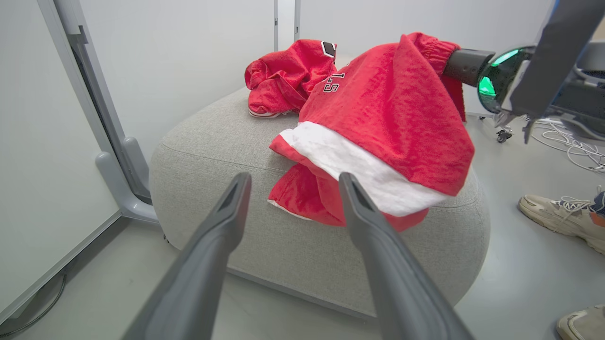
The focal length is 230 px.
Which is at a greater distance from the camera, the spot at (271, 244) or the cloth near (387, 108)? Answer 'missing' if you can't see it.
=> The spot at (271, 244) is more distant.
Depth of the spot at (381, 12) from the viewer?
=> It's about 1.096 m away.
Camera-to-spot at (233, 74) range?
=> 1.004 m from the camera.
